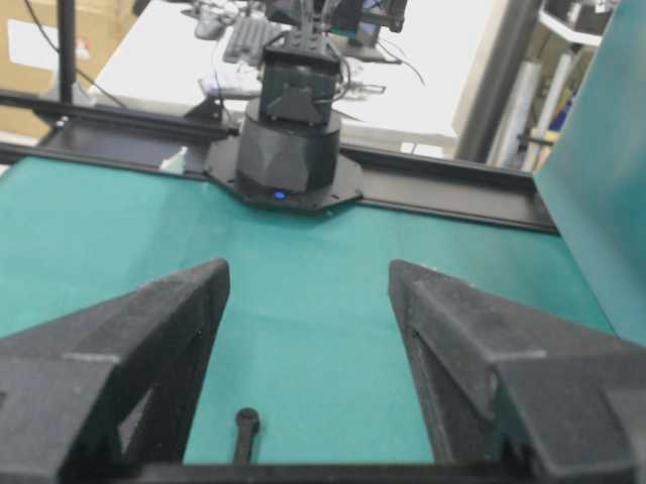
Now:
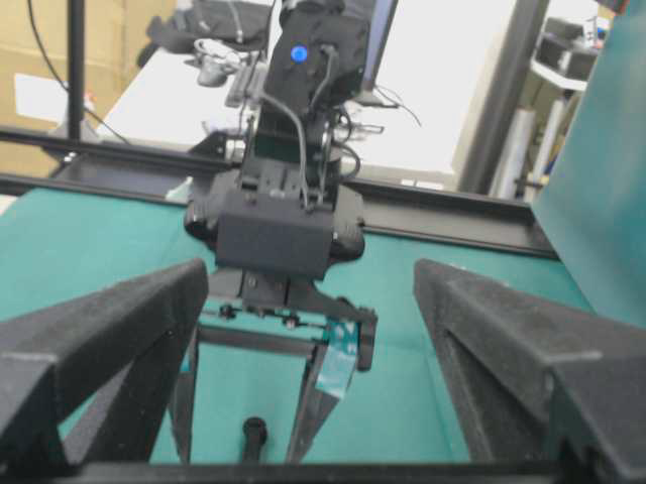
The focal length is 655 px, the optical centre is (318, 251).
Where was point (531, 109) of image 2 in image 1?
[537, 61]
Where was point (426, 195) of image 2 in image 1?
[426, 163]
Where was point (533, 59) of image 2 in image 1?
[541, 10]
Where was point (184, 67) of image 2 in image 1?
[182, 17]
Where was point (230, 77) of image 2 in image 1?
[228, 29]
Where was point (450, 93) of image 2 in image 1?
[455, 44]
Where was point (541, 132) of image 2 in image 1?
[547, 85]
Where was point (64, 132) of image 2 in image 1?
[55, 94]
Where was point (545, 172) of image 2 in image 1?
[550, 128]
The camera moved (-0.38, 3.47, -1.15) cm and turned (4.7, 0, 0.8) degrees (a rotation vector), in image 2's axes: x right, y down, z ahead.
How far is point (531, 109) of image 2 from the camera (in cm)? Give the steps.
Same point in image 1: (537, 61)
Lens distortion: small
Without the rotation = (537, 61) rotated by (-4.7, 0, -0.8) degrees = (530, 115)
Shift in y = 115 − 109 = 6 px, too small to triangulate
Depth ≈ 309.7 cm
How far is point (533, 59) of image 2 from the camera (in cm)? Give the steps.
Same point in image 1: (541, 10)
Lens distortion: small
Without the rotation = (541, 10) rotated by (-4.7, 0, -0.8) degrees = (532, 66)
Shift in y = 66 − 59 = 7 px, too small to triangulate
Depth ≈ 279.6 cm
